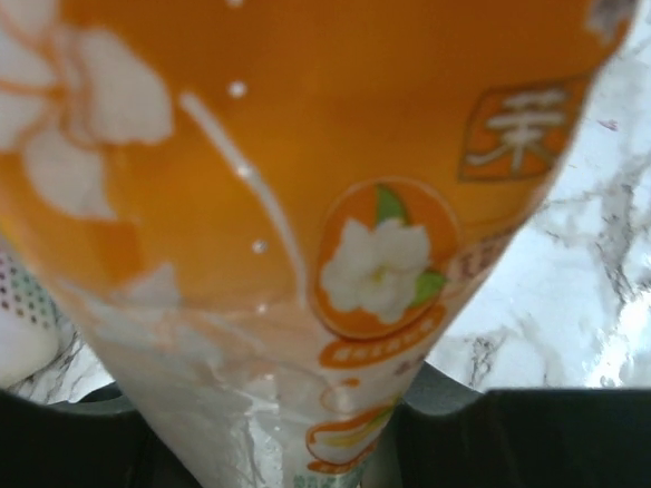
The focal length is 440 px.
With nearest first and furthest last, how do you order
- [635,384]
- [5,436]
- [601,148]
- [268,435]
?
1. [5,436]
2. [268,435]
3. [635,384]
4. [601,148]

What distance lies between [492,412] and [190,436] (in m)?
0.050

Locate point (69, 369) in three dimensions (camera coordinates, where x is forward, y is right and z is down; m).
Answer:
(0.297, -0.179, 0.088)

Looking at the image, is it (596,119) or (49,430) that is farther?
(596,119)

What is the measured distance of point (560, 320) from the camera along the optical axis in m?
0.236

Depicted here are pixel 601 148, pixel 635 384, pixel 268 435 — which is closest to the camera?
pixel 268 435

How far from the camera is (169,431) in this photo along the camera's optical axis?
0.067 metres

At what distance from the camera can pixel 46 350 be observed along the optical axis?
11.25 inches

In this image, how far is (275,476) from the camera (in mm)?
74

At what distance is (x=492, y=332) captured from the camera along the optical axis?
0.242 metres

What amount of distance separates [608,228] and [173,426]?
259 mm

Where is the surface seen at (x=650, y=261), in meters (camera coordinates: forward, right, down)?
(0.236, 0.175, 0.009)

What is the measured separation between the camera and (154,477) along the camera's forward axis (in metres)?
0.067

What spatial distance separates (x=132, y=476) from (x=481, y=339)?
216 mm

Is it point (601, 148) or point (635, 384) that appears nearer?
point (635, 384)

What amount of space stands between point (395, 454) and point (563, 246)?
22.4 centimetres

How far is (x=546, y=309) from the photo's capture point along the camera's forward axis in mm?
240

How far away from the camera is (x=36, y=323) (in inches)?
10.95

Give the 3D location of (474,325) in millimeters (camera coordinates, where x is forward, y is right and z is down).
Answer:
(245, 84, 46)

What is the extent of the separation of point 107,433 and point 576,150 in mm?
291

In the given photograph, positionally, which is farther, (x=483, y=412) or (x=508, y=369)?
(x=508, y=369)

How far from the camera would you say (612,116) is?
269 mm

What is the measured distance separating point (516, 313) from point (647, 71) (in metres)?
0.175
